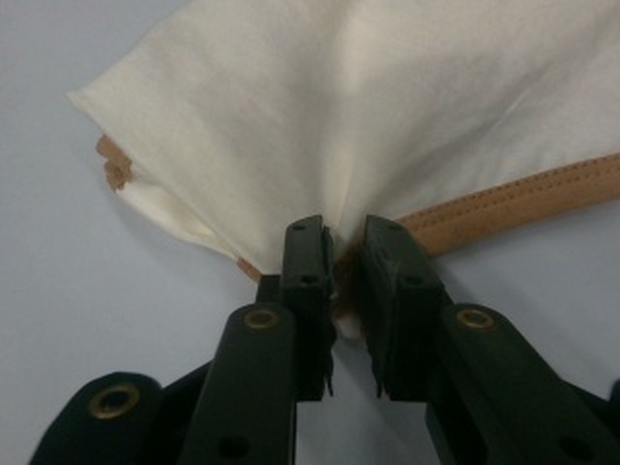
Input: Is the spot at (161, 113) in excess of 0.09 m from the lens?
[A] Yes
[B] No
Output: [A]
Input: Give the depth of the spot at (591, 297) relative to the camera.
[A] 0.108 m
[B] 0.015 m
[C] 0.056 m
[D] 0.030 m
Output: [A]
Input: Camera distance of the spot at (427, 43)?
[A] 0.053 m
[B] 0.214 m
[C] 0.106 m
[D] 0.026 m
Output: [C]
Input: distance camera the spot at (57, 31)
[A] 0.166 m
[B] 0.076 m
Output: [A]
Input: In the actual world, the spot at (336, 433) is how far from the spot at (591, 297)?
[A] 0.073 m
[B] 0.047 m
[C] 0.030 m
Output: [A]
